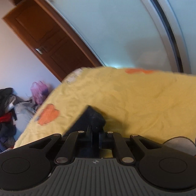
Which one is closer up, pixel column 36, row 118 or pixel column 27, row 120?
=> Pixel column 36, row 118.
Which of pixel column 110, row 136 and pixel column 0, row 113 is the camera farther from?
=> Pixel column 0, row 113.
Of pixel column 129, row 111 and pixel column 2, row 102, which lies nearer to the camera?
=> Pixel column 129, row 111.
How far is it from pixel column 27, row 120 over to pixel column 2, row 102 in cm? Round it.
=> Around 58 centimeters.
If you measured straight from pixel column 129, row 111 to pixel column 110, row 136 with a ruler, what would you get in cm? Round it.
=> Around 6 centimeters.
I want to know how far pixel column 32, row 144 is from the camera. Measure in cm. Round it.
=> Around 7 centimeters.
